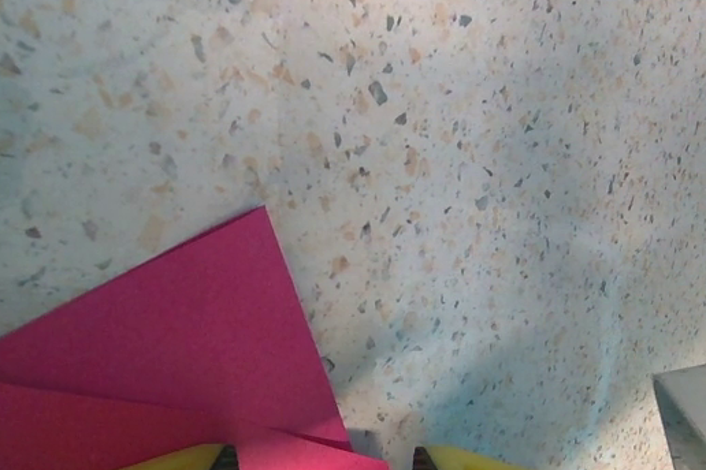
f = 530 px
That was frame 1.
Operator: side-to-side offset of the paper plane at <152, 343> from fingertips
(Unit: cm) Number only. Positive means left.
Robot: 2.6
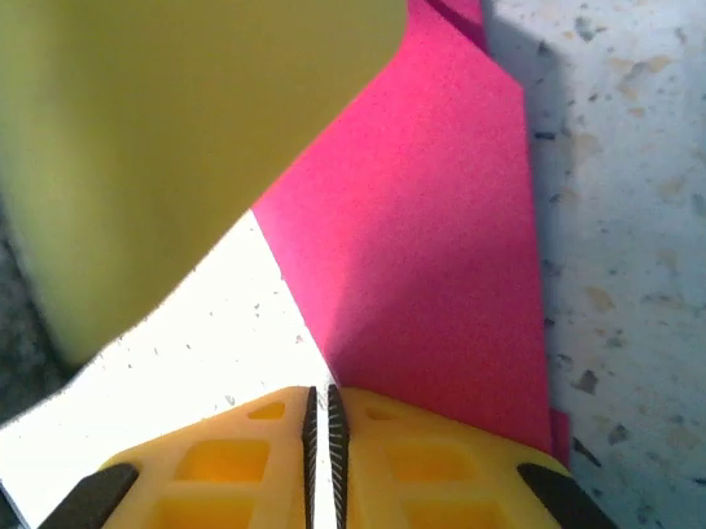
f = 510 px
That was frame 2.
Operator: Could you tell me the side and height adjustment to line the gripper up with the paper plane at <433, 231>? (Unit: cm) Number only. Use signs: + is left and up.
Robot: -1.5, 4.0
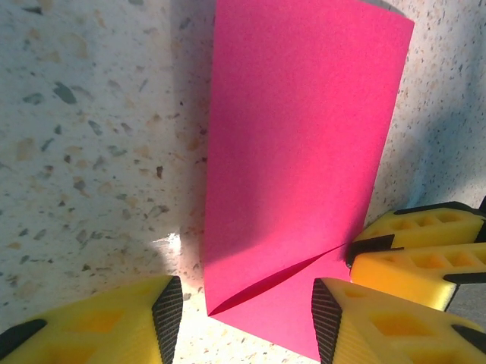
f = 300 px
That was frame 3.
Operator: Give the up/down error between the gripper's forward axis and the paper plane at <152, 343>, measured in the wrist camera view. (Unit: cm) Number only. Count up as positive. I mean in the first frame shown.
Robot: 2.7
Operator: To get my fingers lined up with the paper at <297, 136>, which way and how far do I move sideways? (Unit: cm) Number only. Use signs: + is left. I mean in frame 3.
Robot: -1.7
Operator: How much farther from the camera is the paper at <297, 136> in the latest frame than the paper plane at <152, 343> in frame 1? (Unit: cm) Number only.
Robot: 2.6
